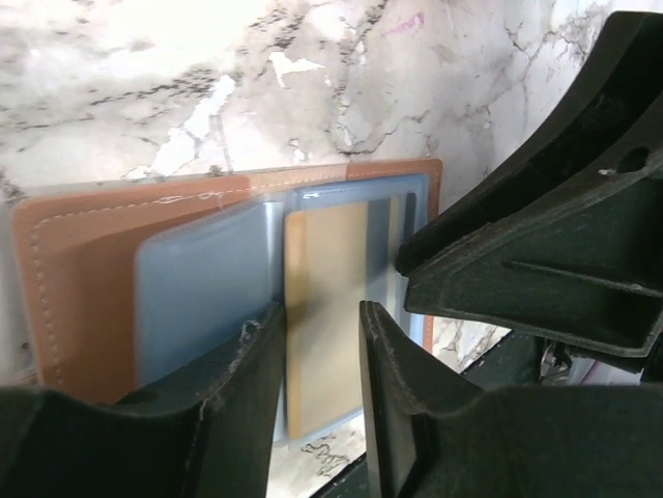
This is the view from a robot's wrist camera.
distance from camera to point [385, 194]? Tell me briefly.
Somewhere near 17.6 centimetres.
Point [274, 98] is further than point [34, 42] by how much? Tell me briefly.
Roughly 4.3 centimetres farther from the camera.
Give the depth of point [426, 303] relative to the camera. Tell me briefly.
15.4 centimetres from the camera.
Work out how far point [34, 42] is from point [385, 194]. Tell me briefly.
11.9 centimetres or so.
